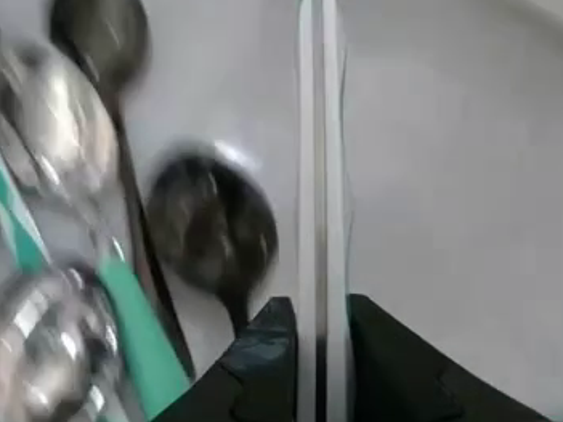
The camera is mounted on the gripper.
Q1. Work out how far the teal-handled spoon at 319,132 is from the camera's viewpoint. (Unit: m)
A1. 0.093 meters

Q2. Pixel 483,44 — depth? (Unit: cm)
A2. 27.4 centimeters

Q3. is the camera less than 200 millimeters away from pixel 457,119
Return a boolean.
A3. false

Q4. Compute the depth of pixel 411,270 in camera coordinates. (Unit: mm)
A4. 205 millimeters

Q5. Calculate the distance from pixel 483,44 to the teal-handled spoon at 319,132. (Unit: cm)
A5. 21.7 centimeters

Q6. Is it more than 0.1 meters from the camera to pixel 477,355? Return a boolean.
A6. true

